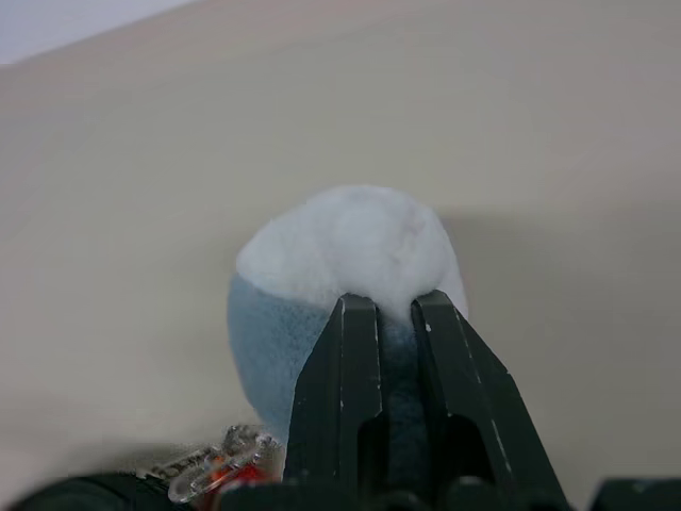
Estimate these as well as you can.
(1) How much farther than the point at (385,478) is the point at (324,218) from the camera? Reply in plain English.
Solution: I'd say 4.0cm.
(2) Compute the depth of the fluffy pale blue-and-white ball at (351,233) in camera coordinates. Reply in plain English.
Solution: Estimated at 9.7cm.
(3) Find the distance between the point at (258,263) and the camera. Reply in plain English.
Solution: About 10.8cm.
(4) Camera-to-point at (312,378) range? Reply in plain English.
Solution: Somewhere near 6.9cm.
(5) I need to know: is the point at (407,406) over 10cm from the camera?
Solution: No.
